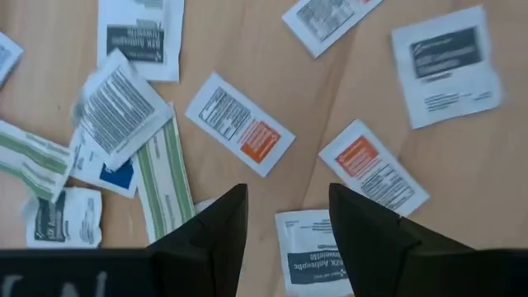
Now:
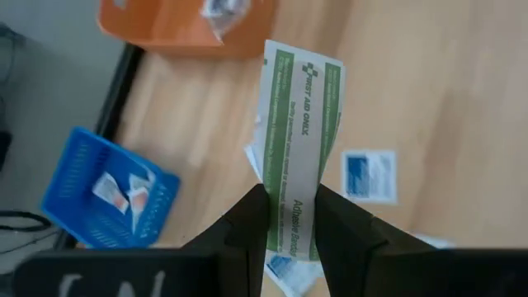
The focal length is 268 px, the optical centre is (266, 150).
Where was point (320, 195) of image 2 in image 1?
on the gripper
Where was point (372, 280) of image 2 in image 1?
on the gripper
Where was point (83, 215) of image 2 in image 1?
out of view
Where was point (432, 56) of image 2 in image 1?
out of view
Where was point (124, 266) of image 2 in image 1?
on the gripper
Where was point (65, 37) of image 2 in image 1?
out of view
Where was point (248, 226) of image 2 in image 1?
on the gripper
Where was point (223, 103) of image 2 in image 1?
out of view
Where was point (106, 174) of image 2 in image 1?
out of view
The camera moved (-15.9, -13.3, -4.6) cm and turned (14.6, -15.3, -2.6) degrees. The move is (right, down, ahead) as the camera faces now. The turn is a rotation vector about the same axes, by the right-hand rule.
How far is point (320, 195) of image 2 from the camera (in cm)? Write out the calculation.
Same point in image 1: it moves with the camera, so can't triangulate
Depth by eye ≈ 9.3 cm
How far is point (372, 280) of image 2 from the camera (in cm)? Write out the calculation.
Same point in image 1: it moves with the camera, so can't triangulate
Depth by eye ≈ 5.7 cm
